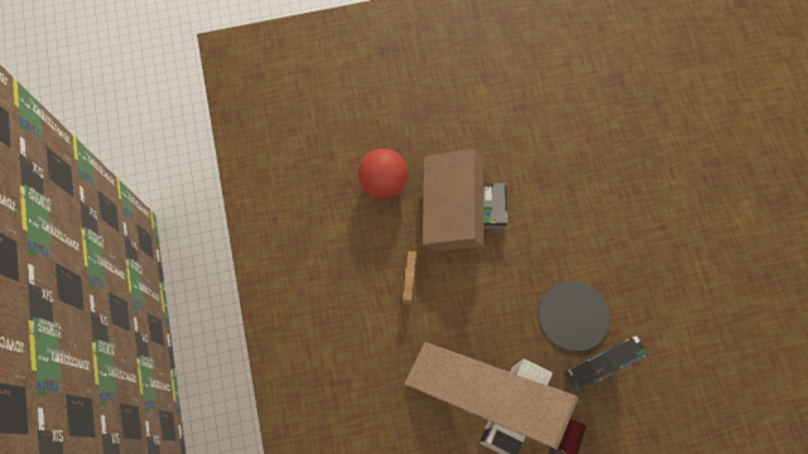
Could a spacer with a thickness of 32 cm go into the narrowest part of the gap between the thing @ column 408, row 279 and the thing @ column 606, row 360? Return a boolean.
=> false
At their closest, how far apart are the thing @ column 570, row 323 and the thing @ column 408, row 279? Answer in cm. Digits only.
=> 17
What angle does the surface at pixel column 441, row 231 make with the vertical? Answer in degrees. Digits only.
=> 65
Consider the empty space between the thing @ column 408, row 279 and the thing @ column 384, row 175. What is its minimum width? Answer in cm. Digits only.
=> 8
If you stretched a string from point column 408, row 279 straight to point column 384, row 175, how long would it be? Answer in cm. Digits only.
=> 14
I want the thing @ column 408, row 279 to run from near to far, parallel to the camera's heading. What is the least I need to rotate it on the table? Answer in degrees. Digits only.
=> 5
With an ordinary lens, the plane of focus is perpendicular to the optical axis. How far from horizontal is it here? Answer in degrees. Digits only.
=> 18
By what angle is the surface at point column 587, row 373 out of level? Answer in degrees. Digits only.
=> 90
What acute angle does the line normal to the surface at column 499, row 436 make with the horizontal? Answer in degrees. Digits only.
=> 89
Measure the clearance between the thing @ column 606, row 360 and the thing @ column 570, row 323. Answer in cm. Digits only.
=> 1
